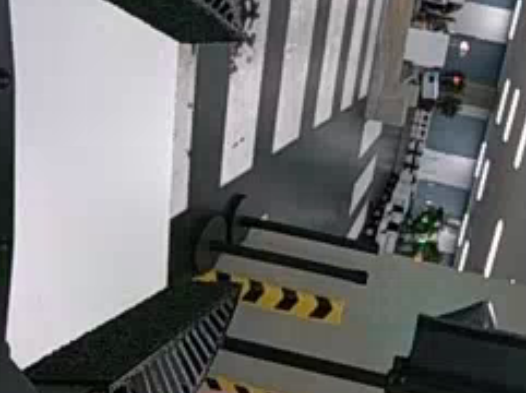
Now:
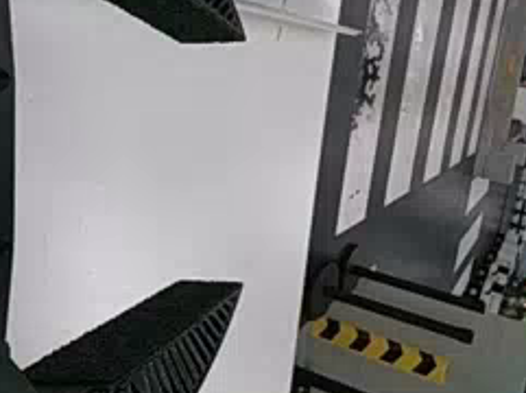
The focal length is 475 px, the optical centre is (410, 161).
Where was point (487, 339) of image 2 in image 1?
[381, 278]
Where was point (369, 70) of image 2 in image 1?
[247, 7]
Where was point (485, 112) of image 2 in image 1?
[376, 53]
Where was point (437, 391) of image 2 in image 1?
[333, 333]
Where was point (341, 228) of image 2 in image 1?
[226, 178]
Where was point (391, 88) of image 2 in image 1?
[273, 27]
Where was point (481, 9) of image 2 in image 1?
out of view
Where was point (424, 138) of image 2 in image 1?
[313, 81]
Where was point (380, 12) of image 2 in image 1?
out of view
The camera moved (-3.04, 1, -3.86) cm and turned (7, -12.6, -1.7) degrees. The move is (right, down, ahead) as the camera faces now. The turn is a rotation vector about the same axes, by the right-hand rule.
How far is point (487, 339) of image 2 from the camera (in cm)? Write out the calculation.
Same point in image 1: (381, 278)
Lens distortion: small
With the camera's turn undone = (381, 278) rotated by (-7, 12.6, 1.7) degrees = (483, 344)
Disparity in y = 344 - 339 = 5 px, too small to triangulate
Estimated depth ≈ 281.2 cm
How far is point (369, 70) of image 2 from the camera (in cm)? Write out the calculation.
Same point in image 1: (247, 7)
Lens distortion: small
With the camera's turn undone = (247, 7) rotated by (-7, 12.6, 1.7) degrees = (364, 72)
Disparity in x = 364 - 369 = -5 px, too small to triangulate
Estimated depth ≈ 265.3 cm
